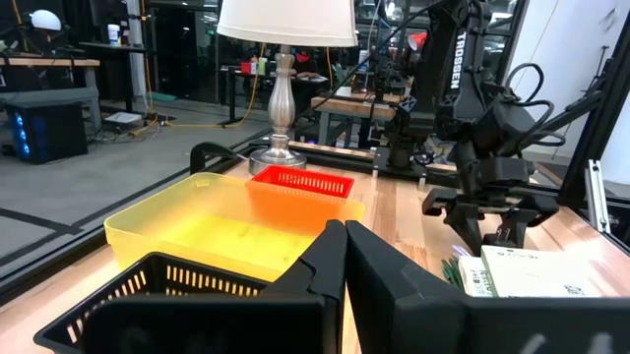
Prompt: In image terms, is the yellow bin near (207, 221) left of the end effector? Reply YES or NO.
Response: YES.

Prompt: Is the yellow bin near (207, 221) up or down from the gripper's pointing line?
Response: down

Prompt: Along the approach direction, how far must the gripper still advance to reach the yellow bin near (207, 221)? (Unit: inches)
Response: 13

